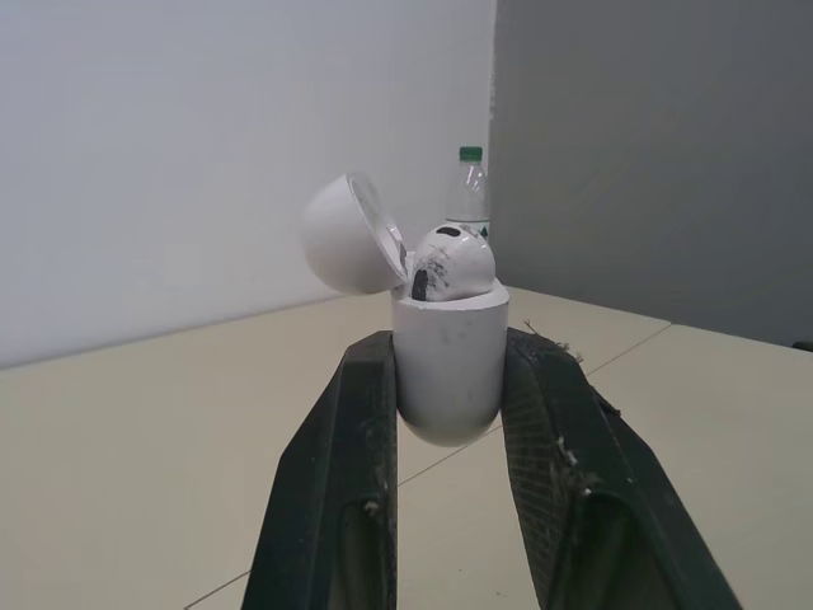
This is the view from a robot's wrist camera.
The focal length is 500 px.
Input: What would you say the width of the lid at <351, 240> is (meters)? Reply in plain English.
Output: About 0.015 m, judging by the image.
